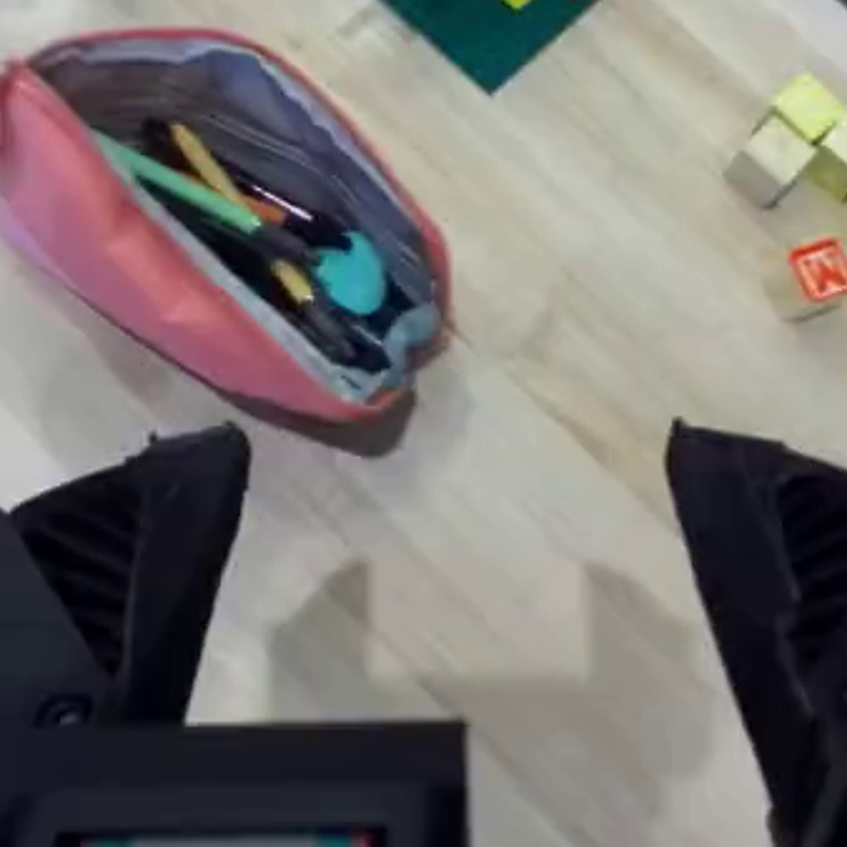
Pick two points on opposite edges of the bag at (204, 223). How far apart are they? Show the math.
True size: about 13.4 cm
Endpoints: (127, 331), (307, 80)
Apparent size = sqrt((307 - 127)^2 + (331 - 80)^2) = 309 px
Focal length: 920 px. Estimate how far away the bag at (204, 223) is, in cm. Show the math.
Depth = focal length * true size / apparent size = 920 * 13.4 / 309 = 39.9 cm
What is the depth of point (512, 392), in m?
0.460
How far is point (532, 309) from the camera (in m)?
0.473
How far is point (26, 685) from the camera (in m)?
0.109
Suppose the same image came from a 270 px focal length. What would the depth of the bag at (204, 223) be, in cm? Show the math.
Depth = focal length * true size / apparent size = 270 * 13.4 / 309 = 11.7 cm
